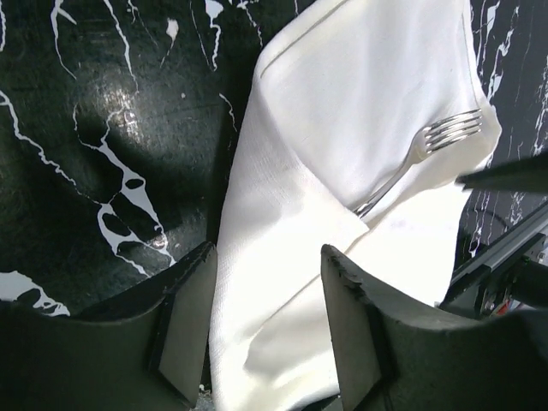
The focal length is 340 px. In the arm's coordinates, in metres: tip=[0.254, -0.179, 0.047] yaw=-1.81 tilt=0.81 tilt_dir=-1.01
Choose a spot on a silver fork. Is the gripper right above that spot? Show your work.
Silver fork: at (454, 128)
Spot straight below the gripper: (239, 232)
Error right in the picture ~ 0.206 m
Error up in the picture ~ 0.044 m
Picture right, in the arm's axes = (cos(yaw), sin(yaw)) = (cos(-1.81), sin(-1.81)) = (-0.237, -0.972)
Picture up, in the arm's axes = (-sin(yaw), cos(yaw)) = (0.972, -0.237)
Move = error right * picture right + error up * picture up = 0.206 * (-0.237, -0.972) + 0.044 * (0.972, -0.237) = (-0.006, -0.211) m
Goal = tip + move = (0.254, -0.179) + (-0.006, -0.211) = (0.248, -0.390) m
Length of the move = sqrt((-0.006)**2 + (-0.211)**2) = 0.211 m
Lined up (within 0.02 m)? 0.211 >= 0.02, so no
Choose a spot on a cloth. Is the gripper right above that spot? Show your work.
Cloth: at (358, 73)
Spot straight below the gripper: (239, 232)
Error right in the picture ~ 0.089 m
Error up in the picture ~ 0.080 m
Picture right, in the arm's axes = (cos(yaw), sin(yaw)) = (cos(-1.81), sin(-1.81)) = (-0.237, -0.972)
Picture up, in the arm's axes = (-sin(yaw), cos(yaw)) = (0.972, -0.237)
Move = error right * picture right + error up * picture up = 0.089 * (-0.237, -0.972) + 0.080 * (0.972, -0.237) = (0.057, -0.105) m
Goal = tip + move = (0.254, -0.179) + (0.057, -0.105) = (0.311, -0.284) m
Length of the move = sqrt(0.057**2 + (-0.105)**2) = 0.119 m
Lined up (within 0.02 m)? 0.119 >= 0.02, so no
